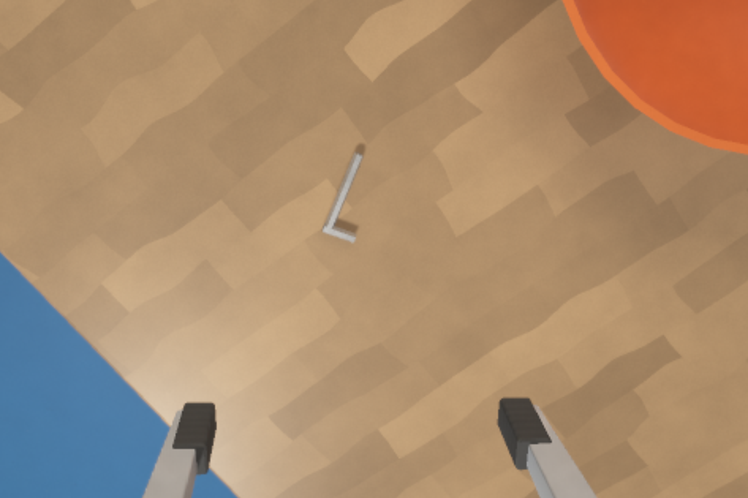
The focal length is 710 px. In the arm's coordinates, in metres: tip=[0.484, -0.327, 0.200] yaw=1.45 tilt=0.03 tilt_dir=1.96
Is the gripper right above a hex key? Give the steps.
Hex key: at (340, 201)
Spot straight below the gripper: (325, 223)
Gap right in the image ≈ 0.007 m
Gap up in the image ≈ 0.010 m
Image right, in the arm's axes = (cos(yaw), sin(yaw)) = (cos(1.45), sin(1.45)) = (0.121, 0.993)
Image up, in the arm's axes = (-sin(yaw), cos(yaw)) = (-0.993, 0.121)
Move = gap right × image right + gap up × image up = 0.007 × (0.121, 0.993) + 0.010 × (-0.993, 0.121) = (-0.009, 0.008) m
Target = tip + move = (0.484, -0.327) + (-0.009, 0.008) = (0.475, -0.319) m
Length of the move = √((-0.009)² + 0.008²) = 0.012 m
Lined up (within 0.02 m)? 0.012 < 0.02, so yes
